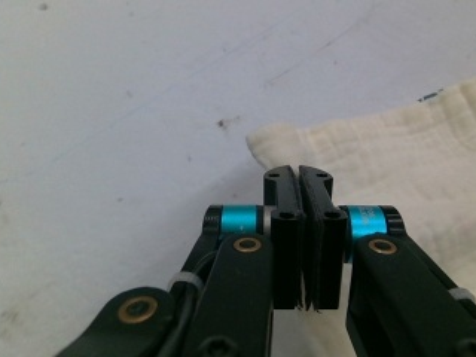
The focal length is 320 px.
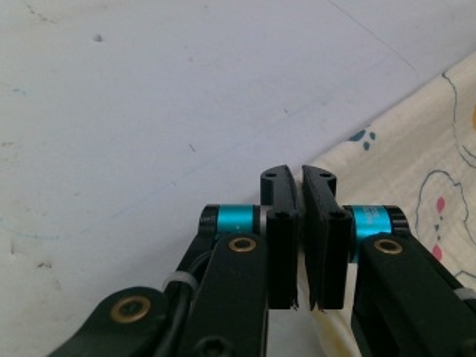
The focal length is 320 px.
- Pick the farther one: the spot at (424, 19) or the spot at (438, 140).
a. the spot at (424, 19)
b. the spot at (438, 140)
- a. the spot at (424, 19)
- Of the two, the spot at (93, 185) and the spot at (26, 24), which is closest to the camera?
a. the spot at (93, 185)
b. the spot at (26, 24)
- a. the spot at (93, 185)
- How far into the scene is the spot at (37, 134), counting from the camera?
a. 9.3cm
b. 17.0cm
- b. 17.0cm
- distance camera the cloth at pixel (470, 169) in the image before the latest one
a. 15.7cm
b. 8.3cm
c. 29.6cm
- a. 15.7cm
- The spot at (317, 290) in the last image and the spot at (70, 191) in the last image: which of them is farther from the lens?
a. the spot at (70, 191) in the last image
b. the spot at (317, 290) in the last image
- a. the spot at (70, 191) in the last image
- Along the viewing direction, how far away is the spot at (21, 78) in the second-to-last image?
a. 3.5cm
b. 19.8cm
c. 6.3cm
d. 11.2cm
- b. 19.8cm
